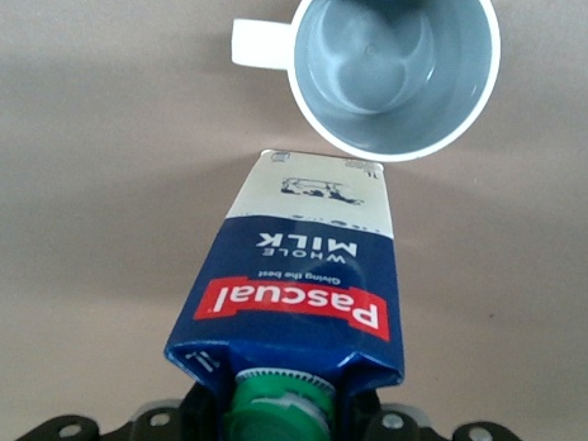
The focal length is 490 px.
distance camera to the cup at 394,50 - 27.5 centimetres.
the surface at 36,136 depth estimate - 30.5 centimetres.
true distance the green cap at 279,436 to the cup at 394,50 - 22.1 centimetres.
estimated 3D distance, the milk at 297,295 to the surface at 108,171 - 20.7 centimetres.
